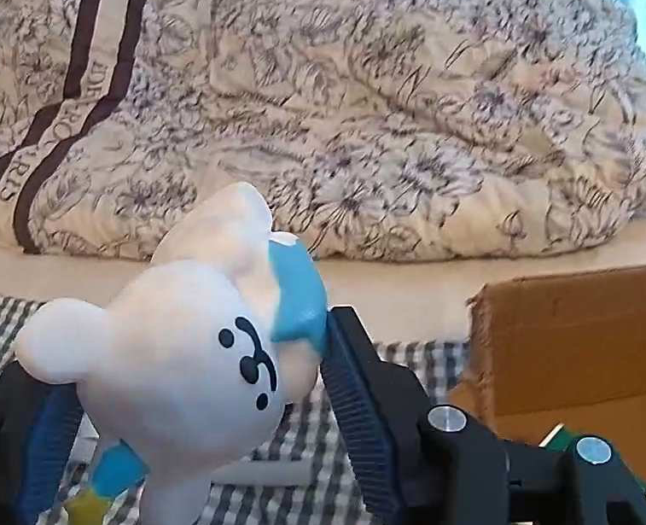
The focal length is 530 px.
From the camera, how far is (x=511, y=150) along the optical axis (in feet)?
2.009

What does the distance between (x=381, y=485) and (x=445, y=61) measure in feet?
2.375

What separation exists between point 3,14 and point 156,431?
108.2 centimetres

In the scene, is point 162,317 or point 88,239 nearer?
point 162,317

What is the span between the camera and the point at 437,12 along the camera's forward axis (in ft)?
2.438

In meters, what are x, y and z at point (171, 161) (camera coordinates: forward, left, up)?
(0.705, 0.210, 0.139)

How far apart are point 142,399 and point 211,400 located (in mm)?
11

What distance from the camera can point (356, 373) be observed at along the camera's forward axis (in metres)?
0.094

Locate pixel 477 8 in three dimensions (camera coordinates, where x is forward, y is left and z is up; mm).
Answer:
(732, -258, 379)

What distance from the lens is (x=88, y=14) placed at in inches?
32.97

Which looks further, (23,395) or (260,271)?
(260,271)

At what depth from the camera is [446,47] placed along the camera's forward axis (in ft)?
2.338

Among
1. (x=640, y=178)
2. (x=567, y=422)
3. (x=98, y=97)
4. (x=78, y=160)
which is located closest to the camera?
(x=567, y=422)

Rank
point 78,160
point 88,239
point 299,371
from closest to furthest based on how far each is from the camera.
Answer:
point 299,371 < point 88,239 < point 78,160

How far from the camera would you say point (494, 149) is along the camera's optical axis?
2.051ft

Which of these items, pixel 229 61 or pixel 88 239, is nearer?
pixel 88 239

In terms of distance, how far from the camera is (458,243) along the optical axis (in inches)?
22.73

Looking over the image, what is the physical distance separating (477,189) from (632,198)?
194mm

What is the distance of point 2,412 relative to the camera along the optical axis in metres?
0.070

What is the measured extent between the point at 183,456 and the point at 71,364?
0.027 m

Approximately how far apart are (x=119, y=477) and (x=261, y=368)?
34 millimetres

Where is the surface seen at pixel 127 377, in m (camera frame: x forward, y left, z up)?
(0.081, 0.031, -0.020)

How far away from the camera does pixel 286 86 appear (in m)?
0.808
